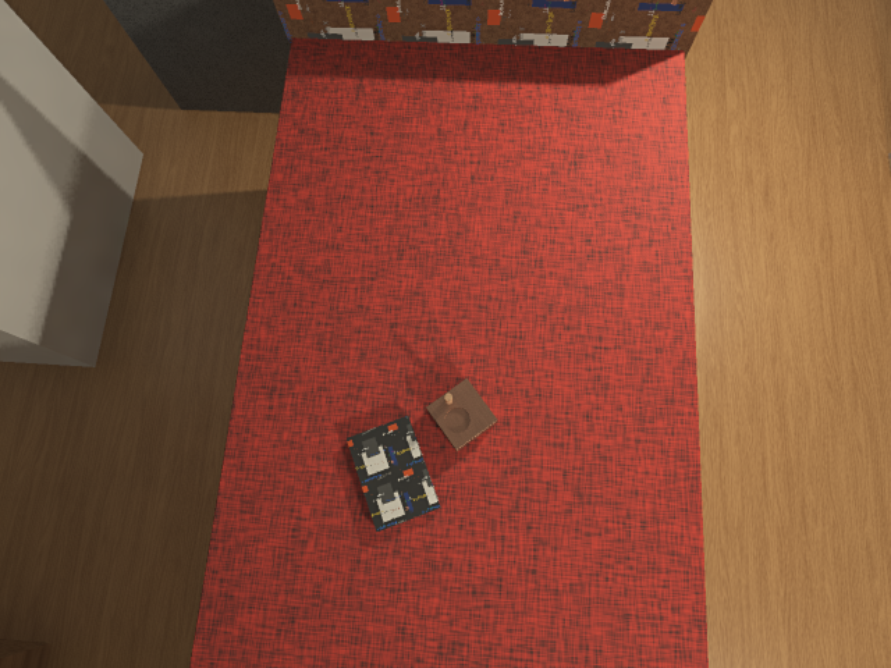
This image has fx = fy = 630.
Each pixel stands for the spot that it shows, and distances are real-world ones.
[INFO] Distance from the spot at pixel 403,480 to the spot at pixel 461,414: 16 cm
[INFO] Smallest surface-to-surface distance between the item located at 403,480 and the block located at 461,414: 4 cm
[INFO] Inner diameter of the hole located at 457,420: 5 cm
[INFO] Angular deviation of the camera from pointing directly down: 16°
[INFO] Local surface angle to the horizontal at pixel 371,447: 0°
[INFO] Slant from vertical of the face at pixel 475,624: 90°
